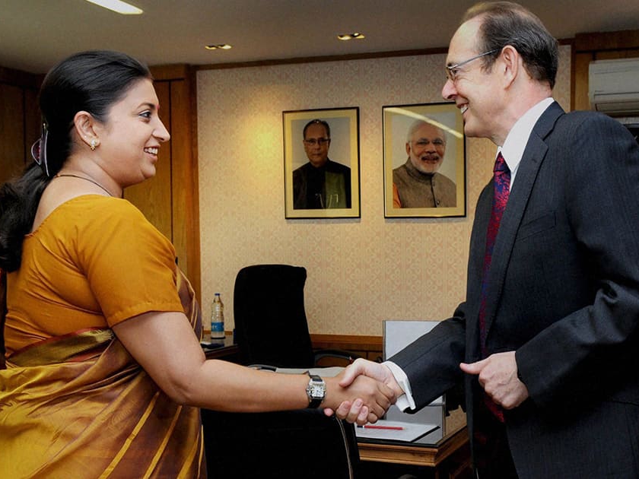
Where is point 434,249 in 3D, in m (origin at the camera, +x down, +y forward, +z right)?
(0.08, 5.95, 0.88)

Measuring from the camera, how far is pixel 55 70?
171 cm

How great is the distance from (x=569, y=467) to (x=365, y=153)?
15.3 feet

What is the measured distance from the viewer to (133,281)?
1.54 m

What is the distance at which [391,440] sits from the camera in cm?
289

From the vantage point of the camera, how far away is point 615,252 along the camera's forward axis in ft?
4.90

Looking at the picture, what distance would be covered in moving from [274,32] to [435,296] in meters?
2.28

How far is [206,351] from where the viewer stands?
17.4ft

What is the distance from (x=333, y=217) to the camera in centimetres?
619

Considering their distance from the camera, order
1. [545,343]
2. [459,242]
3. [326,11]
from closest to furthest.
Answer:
[545,343] → [326,11] → [459,242]

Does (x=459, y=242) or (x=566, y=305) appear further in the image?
(x=459, y=242)

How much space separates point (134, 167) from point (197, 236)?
4901mm

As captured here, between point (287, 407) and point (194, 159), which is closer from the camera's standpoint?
point (287, 407)

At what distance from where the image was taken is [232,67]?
21.2 ft

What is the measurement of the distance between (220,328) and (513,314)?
14.6 ft

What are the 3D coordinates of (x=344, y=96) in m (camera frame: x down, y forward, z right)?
(-1.12, 6.15, 0.19)

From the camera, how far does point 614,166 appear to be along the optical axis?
1.54 meters

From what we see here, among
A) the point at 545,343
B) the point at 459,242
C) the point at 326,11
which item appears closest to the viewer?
the point at 545,343

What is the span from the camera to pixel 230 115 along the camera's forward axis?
648 cm

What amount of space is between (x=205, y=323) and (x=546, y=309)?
5398 millimetres

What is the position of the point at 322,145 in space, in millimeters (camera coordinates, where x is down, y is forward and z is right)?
(-742, 6187, 27)

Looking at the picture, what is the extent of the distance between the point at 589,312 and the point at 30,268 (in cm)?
113

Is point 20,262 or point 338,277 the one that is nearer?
point 20,262
